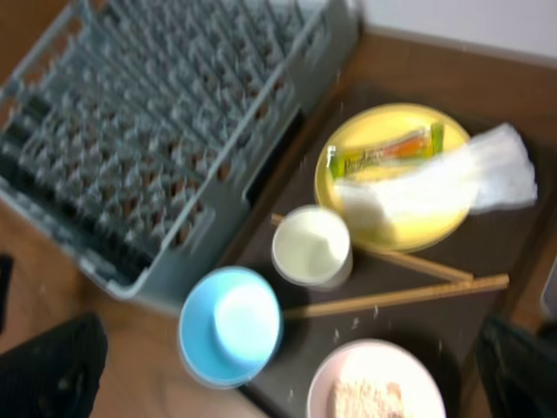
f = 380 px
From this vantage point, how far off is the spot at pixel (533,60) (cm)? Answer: 44.7
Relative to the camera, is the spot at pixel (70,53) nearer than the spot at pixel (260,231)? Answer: no
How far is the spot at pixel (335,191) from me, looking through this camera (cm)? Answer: 46.5
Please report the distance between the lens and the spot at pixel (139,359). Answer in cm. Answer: 47.8
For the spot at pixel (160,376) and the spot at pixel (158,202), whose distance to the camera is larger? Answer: spot at pixel (158,202)
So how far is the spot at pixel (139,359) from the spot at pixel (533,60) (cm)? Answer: 61.2
